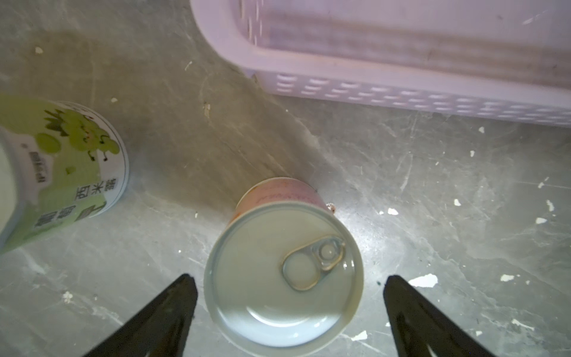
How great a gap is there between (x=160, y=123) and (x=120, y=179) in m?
0.044

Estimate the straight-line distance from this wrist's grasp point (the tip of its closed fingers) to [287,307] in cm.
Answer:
1.3

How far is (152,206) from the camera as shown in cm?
14.6

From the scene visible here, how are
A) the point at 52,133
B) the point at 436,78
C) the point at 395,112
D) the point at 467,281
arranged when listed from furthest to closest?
the point at 467,281
the point at 395,112
the point at 52,133
the point at 436,78

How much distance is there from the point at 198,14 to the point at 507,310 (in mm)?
305

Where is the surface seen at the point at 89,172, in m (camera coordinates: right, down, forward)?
(-0.109, 0.000, 0.110)

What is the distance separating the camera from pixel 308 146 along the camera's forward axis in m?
0.147

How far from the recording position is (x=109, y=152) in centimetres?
12.4

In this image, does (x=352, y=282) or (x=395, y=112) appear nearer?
(x=352, y=282)

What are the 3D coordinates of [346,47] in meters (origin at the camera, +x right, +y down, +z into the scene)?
(0.042, -0.082, 0.139)

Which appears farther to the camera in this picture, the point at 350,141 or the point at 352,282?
the point at 350,141

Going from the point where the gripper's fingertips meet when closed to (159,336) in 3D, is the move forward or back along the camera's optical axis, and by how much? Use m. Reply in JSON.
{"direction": "back", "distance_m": 0.018}

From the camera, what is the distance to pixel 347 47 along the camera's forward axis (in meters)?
0.139

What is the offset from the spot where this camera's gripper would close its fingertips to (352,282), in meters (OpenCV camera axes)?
(0.033, 0.001, 0.005)

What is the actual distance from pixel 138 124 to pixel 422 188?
21.6 centimetres

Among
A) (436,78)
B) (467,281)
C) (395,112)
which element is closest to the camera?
(436,78)

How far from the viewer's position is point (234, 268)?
94 millimetres

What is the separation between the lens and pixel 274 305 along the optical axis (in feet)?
0.324

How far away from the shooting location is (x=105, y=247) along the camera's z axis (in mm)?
148

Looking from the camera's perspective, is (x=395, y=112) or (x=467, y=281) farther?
(x=467, y=281)

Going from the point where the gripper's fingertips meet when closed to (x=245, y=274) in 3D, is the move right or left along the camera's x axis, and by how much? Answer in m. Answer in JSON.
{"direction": "left", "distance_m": 0.020}

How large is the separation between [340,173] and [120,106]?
0.160 meters

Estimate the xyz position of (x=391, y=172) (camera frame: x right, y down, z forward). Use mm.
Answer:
(82, 0, 155)

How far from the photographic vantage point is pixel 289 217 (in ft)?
0.303

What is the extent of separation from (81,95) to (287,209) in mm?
156

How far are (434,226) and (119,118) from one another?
24.9 cm

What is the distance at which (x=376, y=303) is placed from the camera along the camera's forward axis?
17.1 centimetres
